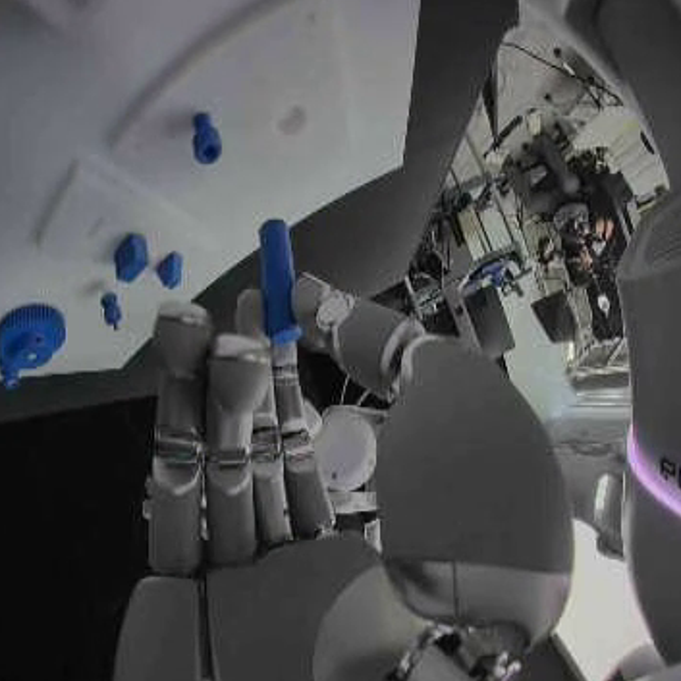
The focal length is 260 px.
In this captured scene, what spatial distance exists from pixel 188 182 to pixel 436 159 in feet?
0.75

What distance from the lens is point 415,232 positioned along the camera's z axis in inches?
15.96

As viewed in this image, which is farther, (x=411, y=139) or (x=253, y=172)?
(x=411, y=139)

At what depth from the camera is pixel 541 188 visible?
170.9cm

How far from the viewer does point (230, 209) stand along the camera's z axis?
0.17m

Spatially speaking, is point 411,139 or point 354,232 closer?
point 411,139

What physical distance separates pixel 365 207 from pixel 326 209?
51mm

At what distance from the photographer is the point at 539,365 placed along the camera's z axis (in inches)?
115.37

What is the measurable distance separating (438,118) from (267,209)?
15.4 cm

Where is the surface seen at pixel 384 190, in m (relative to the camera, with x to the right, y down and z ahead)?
(0.046, -0.127, 0.257)

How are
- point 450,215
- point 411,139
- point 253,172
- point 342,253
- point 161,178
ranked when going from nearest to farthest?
point 161,178, point 253,172, point 411,139, point 342,253, point 450,215

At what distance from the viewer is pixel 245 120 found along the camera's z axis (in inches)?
4.58

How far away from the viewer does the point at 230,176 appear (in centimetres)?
14.6

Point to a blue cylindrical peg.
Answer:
[276,278]

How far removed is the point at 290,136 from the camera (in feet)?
0.47

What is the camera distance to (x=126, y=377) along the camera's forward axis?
318 mm

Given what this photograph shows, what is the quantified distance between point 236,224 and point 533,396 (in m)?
4.00

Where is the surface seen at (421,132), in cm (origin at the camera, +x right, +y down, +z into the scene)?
(6.8, -14.5, 19.3)
